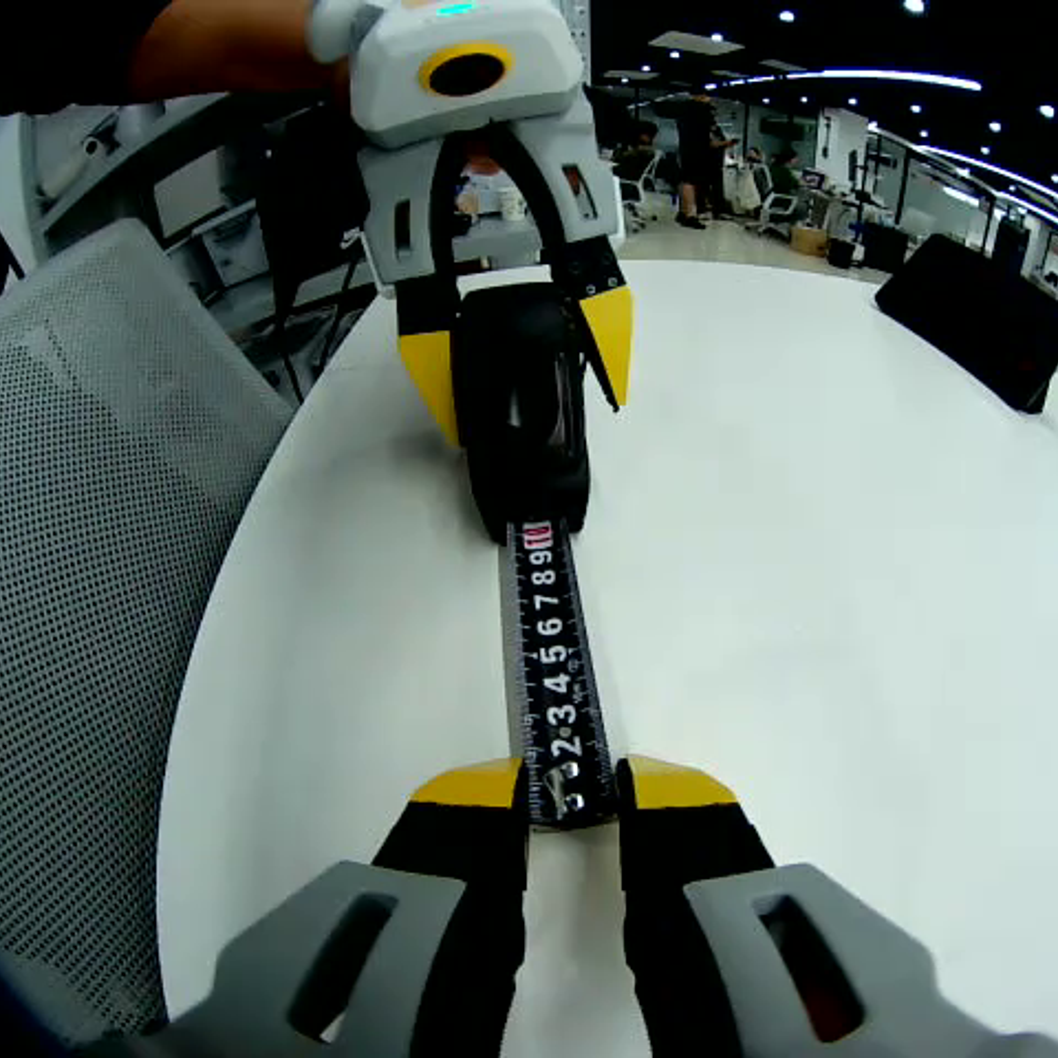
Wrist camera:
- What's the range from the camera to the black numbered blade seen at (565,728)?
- Looks like 4.9 in.
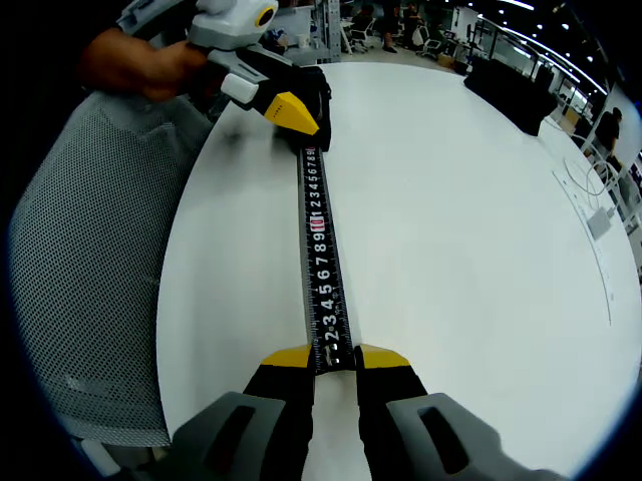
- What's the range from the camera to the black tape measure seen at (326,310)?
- Looks like 4.9 in.
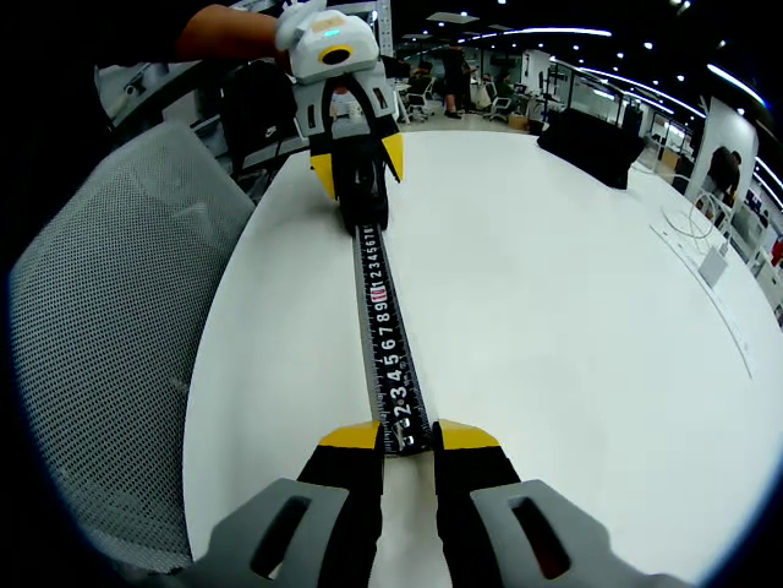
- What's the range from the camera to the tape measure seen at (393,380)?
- Looks like 5.2 in.
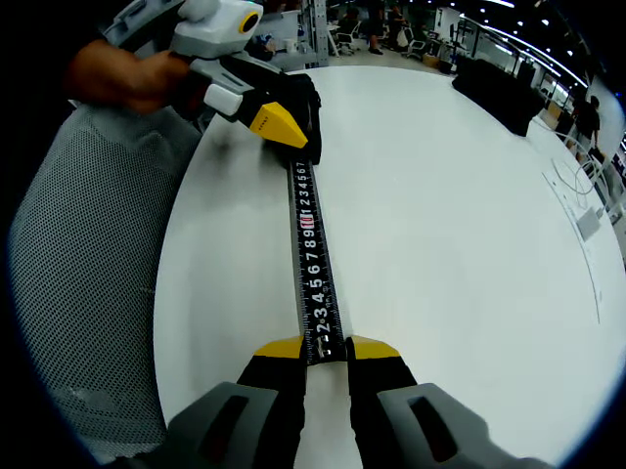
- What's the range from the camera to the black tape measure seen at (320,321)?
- Looks like 4.7 in.
